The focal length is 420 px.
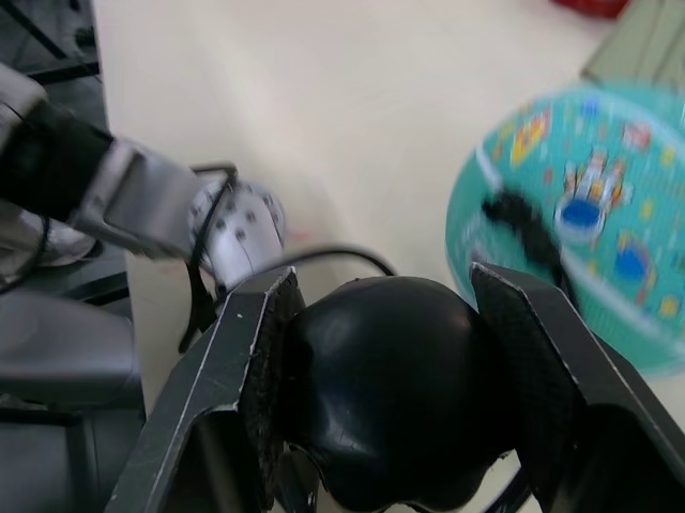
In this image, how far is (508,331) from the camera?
3.05 inches

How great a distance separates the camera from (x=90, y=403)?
44.6 centimetres

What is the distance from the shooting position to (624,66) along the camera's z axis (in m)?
0.45

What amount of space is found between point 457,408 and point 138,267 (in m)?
0.30

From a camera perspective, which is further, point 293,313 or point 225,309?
point 293,313

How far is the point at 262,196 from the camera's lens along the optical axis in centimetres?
25.6

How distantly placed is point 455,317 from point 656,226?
16.6 centimetres

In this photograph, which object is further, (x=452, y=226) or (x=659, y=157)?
(x=452, y=226)

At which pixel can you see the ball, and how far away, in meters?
(598, 202), 0.198 meters

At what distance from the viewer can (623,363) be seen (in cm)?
6.0

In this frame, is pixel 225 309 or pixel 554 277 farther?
pixel 554 277

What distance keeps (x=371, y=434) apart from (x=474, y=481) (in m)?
0.02

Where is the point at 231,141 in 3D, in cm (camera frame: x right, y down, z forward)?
(-10.3, -10.7, 39.7)

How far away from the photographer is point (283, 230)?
0.26 meters

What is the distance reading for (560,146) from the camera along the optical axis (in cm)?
21.2

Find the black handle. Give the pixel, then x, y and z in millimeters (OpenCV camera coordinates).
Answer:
(390, 374), at (8, 20, 71)

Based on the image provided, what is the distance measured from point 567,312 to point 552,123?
18.9 cm

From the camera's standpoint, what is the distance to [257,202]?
25.2 cm

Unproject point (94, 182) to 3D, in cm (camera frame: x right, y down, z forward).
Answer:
(-13.7, -4.1, 23.3)
